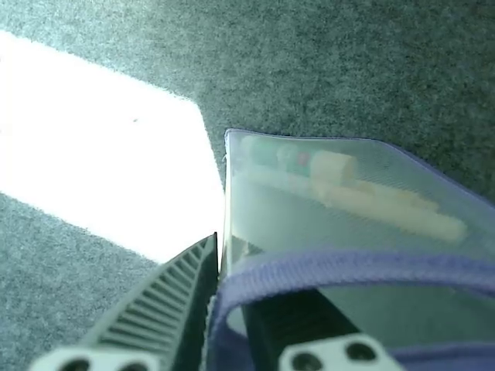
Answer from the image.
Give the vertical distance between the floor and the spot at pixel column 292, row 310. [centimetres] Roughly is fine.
about 18 centimetres

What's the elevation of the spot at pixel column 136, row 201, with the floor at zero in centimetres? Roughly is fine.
about 0 centimetres

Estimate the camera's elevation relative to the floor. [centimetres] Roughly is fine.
about 28 centimetres

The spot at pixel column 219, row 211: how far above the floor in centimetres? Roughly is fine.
about 0 centimetres

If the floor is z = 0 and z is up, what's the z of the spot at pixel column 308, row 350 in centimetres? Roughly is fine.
about 21 centimetres

